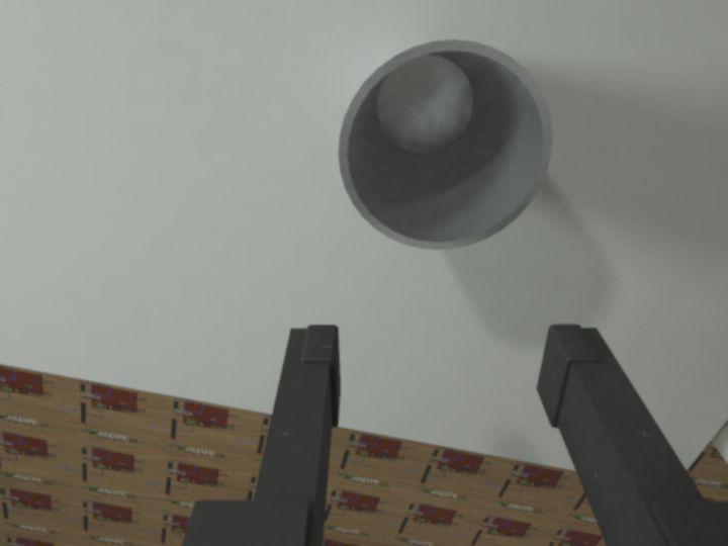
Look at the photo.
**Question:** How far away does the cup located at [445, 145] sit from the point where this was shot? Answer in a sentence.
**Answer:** From the viewpoint of this photo, the cup located at [445, 145] is 24.6 cm away.

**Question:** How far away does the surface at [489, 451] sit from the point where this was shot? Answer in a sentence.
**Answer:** From the viewpoint of this photo, the surface at [489, 451] is 35.0 cm away.

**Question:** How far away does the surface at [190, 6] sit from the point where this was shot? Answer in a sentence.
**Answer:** From the viewpoint of this photo, the surface at [190, 6] is 22.2 cm away.

